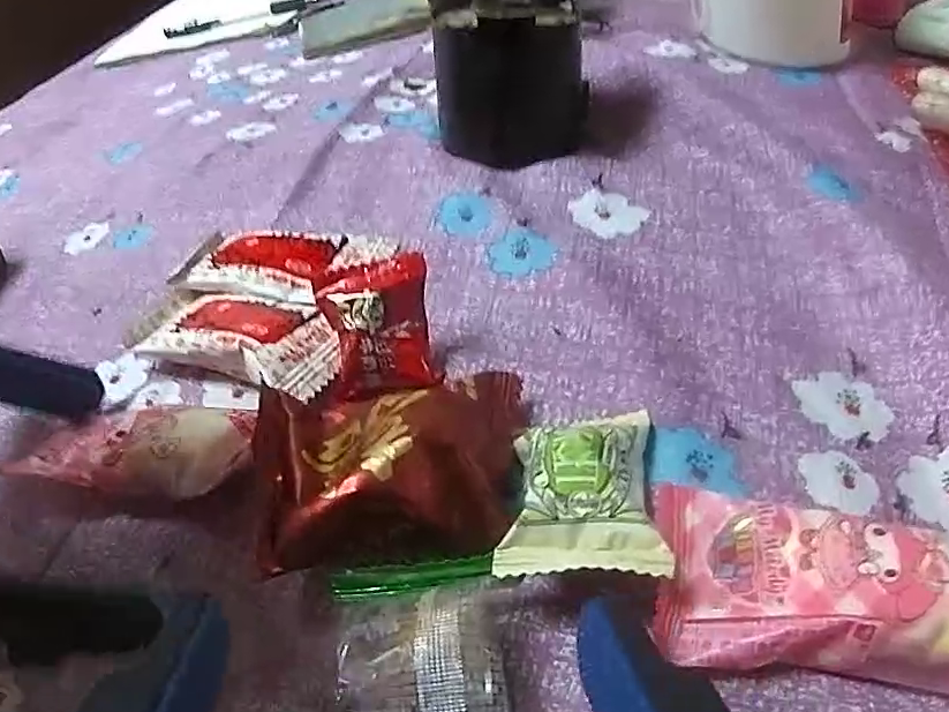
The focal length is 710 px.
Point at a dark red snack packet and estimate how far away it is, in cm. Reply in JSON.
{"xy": [398, 476], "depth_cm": 14.5}
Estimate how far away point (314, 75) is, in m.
0.378
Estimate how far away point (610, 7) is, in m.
0.353
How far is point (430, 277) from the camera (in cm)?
22.6
